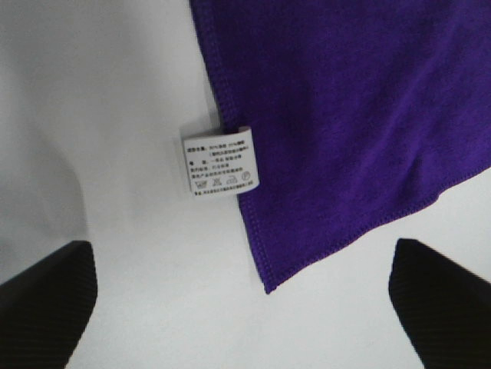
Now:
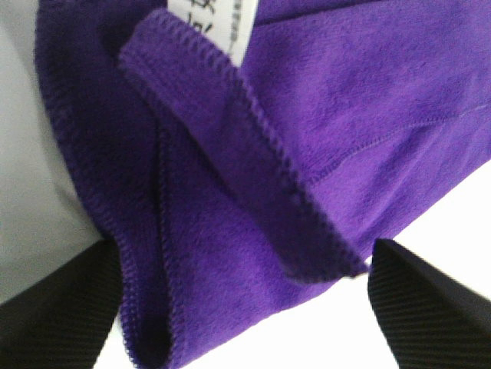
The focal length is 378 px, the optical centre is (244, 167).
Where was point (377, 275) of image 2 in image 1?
on the gripper
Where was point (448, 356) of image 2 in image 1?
on the gripper
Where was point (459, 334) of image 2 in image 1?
on the gripper
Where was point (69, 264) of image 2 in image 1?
on the gripper
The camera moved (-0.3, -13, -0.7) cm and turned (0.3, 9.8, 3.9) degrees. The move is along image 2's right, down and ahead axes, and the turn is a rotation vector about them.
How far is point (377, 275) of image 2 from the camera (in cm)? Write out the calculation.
Match in image 1: it moves with the camera, so can't triangulate
Estimated depth ≈ 11.4 cm
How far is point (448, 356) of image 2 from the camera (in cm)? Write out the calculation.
Match in image 1: it moves with the camera, so can't triangulate
Estimated depth ≈ 8.0 cm
